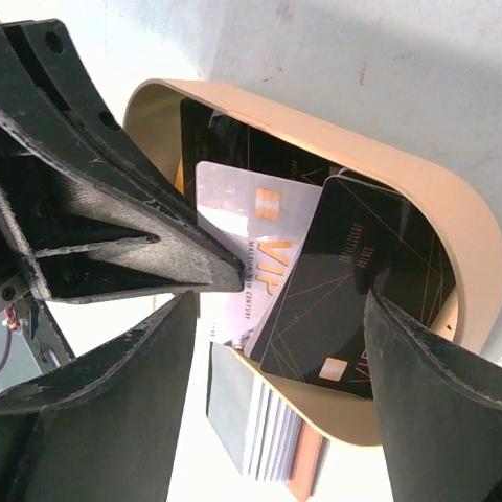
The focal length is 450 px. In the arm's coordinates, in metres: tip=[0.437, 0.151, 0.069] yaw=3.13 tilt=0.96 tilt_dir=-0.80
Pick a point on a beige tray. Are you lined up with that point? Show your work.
Beige tray: at (340, 413)
Where the gripper would land, going straight down: (320, 286)
Error right in the picture ≈ 0.011 m
Error up in the picture ≈ -0.049 m
Picture right, in the arm's axes = (cos(yaw), sin(yaw)) = (cos(3.13), sin(3.13)) = (-1.000, 0.012)
Picture up, in the arm's axes = (-sin(yaw), cos(yaw)) = (-0.012, -1.000)
Move = error right × picture right + error up × picture up = 0.011 × (-1.000, 0.012) + (-0.049) × (-0.012, -1.000) = (-0.010, 0.049) m
New position = tip + move = (0.437, 0.151) + (-0.010, 0.049) = (0.427, 0.200) m
Length of the move = √((-0.010)² + 0.049²) = 0.050 m
Lined up (within 0.02 m)? 0.050 ≥ 0.02, so no
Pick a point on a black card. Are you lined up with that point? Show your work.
Black card: at (370, 248)
Where the gripper would land, going straight down: (320, 286)
Error right in the picture ≈ 0.014 m
Error up in the picture ≈ 0.015 m
Picture right, in the arm's axes = (cos(yaw), sin(yaw)) = (cos(3.13), sin(3.13)) = (-1.000, 0.012)
Picture up, in the arm's axes = (-sin(yaw), cos(yaw)) = (-0.012, -1.000)
Move = error right × picture right + error up × picture up = 0.014 × (-1.000, 0.012) + 0.015 × (-0.012, -1.000) = (-0.014, -0.015) m
New position = tip + move = (0.437, 0.151) + (-0.014, -0.015) = (0.423, 0.136) m
Length of the move = √((-0.014)² + (-0.015)²) = 0.021 m
Lined up (within 0.02 m)? 0.021 ≥ 0.02, so no
